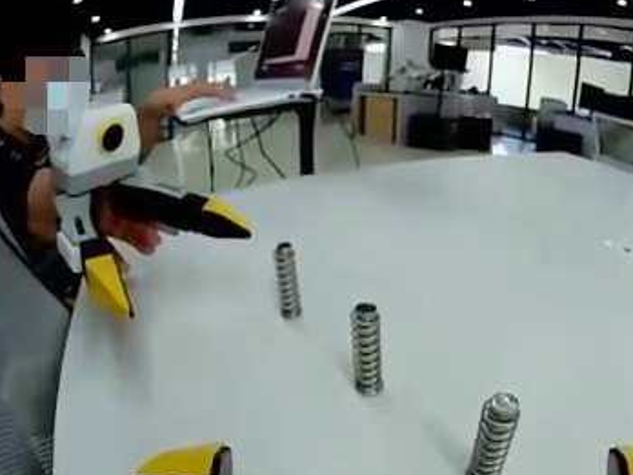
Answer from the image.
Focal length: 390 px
Let me know the depth of the spot at column 466, row 343. -> 0.249 metres
In this picture, how far from the camera is the spot at column 577, row 463? -> 0.140 metres
What's the depth to the spot at column 535, row 450? -> 0.156 metres
Which of the spot at column 624, row 26 and the spot at column 190, row 301 is at the greater distance from the camera? -> the spot at column 624, row 26
What's the distance from my viewpoint to the spot at column 151, row 346? -> 0.277 metres
what is distance of the spot at column 117, row 137 to the camera -> 0.280 metres
How far is the spot at column 577, row 463 located from the spot at column 535, row 450? -> 0.025 metres
Straight-line distance, the spot at column 117, row 137 to the spot at column 190, row 301? -> 0.157 metres
